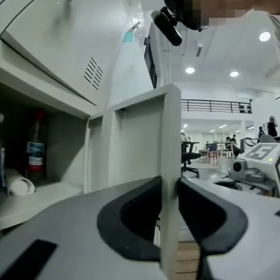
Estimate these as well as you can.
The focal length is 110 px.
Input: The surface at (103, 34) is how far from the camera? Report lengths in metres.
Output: 0.249 metres
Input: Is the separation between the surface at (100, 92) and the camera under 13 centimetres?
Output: no
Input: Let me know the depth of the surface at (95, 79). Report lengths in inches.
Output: 10.9 inches
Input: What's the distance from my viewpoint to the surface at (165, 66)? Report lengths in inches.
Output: 199.1 inches
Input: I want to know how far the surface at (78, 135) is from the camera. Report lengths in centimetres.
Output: 30.9 centimetres
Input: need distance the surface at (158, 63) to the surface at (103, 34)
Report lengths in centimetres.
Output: 547.7 centimetres
